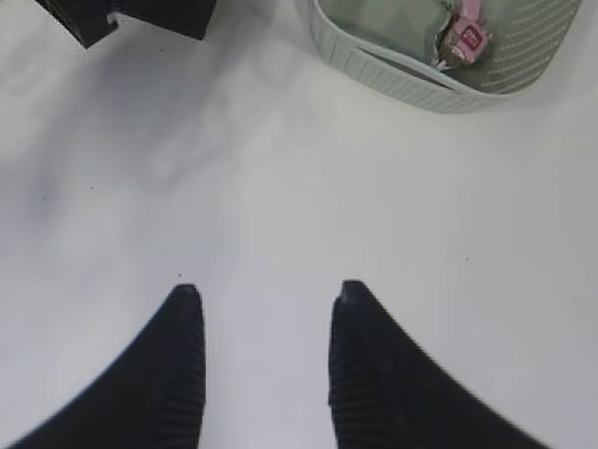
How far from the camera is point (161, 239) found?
0.413m

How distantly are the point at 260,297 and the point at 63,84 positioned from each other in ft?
0.657

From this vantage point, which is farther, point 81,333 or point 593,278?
point 593,278

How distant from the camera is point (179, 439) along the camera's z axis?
0.095m

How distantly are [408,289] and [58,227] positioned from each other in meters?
0.239

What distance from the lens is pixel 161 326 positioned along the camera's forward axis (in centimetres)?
10.0

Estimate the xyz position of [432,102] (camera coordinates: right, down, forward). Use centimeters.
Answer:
(8.6, -7.9, 39.8)

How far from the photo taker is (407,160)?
0.433 meters

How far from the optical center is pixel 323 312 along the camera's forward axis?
419 millimetres

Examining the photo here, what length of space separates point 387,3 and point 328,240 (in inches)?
7.00

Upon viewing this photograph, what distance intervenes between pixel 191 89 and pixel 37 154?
0.114 meters

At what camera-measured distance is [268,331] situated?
41.4 centimetres

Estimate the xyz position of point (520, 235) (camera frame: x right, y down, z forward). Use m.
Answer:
(0.152, 0.007, 0.435)

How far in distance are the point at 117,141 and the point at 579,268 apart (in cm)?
32.8

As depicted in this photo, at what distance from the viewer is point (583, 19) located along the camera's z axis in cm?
45.4

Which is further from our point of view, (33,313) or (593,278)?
(593,278)

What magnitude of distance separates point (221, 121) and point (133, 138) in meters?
0.062

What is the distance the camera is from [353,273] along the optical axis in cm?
42.3

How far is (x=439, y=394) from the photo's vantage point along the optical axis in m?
0.082

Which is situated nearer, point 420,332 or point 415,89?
point 415,89

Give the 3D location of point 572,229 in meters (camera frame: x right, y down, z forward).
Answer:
(0.188, 0.003, 0.439)
